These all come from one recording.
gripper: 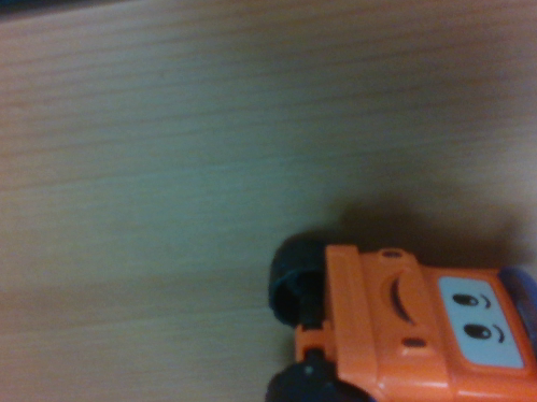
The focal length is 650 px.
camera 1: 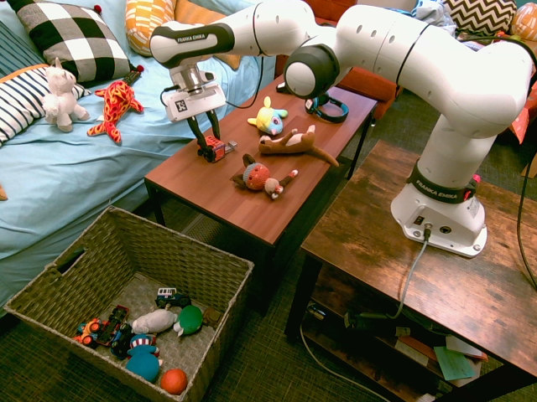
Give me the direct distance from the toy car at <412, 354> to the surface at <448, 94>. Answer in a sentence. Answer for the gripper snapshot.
I get 2.1 in.
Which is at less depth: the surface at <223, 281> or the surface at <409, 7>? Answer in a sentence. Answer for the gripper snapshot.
Pretty sure it's the surface at <409, 7>.
